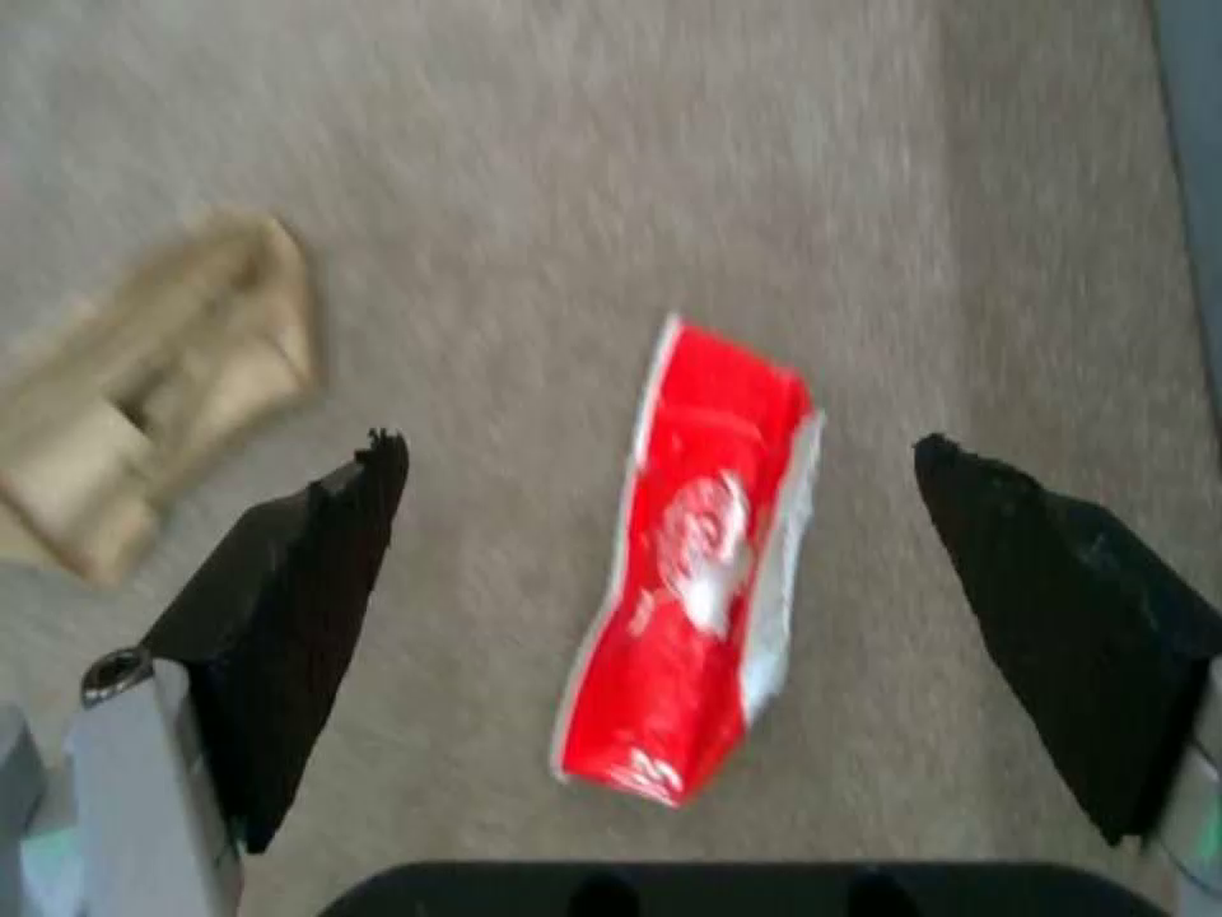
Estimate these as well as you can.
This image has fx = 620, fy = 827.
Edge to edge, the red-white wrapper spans three inches.
